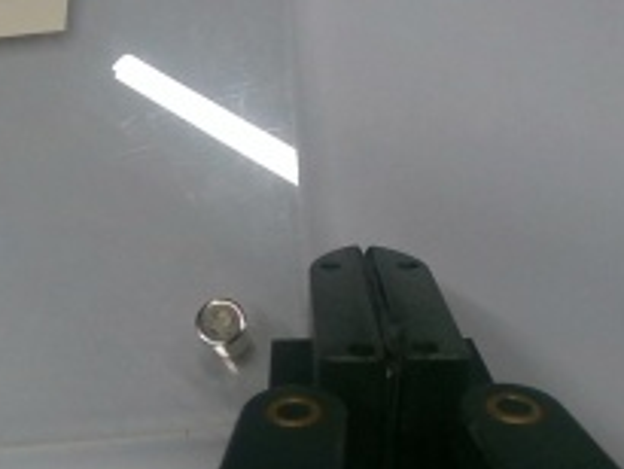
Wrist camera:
Q1. Range to the spot at pixel (455, 449)? (in inches) Digits only.
A1. 2.8

Q2. Please estimate how far the spot at pixel (175, 269) lies from the short metal stud near (220, 321). (in inches) Digits only.
A2. 1.0

Q3. Report the depth difference of the spot at pixel (312, 108) with respect to the short metal stud near (220, 321). (in inches) Digits only.
A3. 1.4

